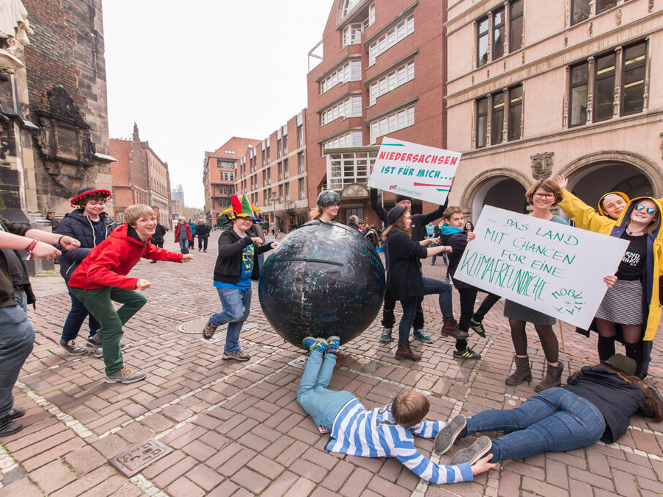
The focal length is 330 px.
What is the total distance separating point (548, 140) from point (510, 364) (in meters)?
14.3

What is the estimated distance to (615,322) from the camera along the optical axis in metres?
3.35

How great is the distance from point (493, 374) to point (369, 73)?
25.8 metres

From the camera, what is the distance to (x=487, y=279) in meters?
3.83

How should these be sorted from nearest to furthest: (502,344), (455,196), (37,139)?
(502,344)
(37,139)
(455,196)

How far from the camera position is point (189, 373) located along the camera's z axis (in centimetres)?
381

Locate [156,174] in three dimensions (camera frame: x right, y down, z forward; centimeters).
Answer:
(-3587, -1523, 6733)

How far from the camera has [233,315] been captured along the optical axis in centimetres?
409

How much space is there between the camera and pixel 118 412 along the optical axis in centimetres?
303

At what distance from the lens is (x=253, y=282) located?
30.4 feet

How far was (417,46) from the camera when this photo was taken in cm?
2038

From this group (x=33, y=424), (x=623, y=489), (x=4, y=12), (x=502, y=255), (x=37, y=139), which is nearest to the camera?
(x=623, y=489)

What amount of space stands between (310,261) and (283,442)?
5.08 feet

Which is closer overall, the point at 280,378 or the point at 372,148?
the point at 280,378

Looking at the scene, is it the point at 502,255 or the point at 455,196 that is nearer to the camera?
the point at 502,255

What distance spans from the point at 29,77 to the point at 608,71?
21.5m

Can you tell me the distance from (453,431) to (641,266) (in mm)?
2448

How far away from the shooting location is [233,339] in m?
4.14

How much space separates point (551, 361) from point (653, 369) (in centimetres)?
174

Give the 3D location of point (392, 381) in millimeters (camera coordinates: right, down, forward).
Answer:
(664, 1464, 3665)

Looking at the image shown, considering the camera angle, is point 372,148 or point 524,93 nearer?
point 524,93

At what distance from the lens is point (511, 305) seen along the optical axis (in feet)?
12.1

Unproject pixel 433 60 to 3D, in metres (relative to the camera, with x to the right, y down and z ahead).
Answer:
(5.89, -10.93, 19.39)
